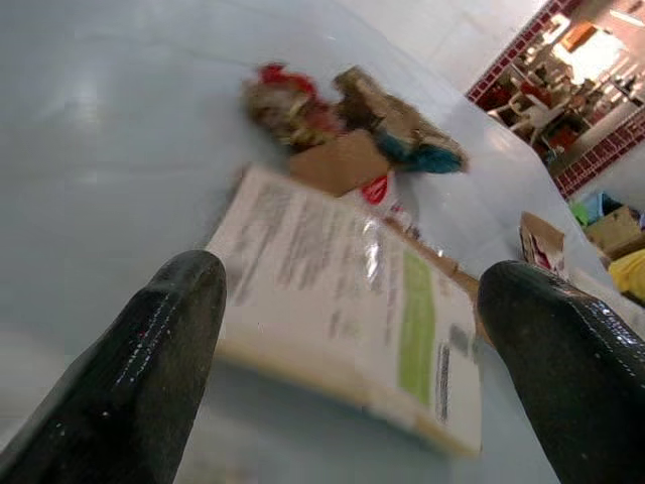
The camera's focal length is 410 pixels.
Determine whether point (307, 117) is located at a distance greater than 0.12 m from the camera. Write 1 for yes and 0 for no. 1
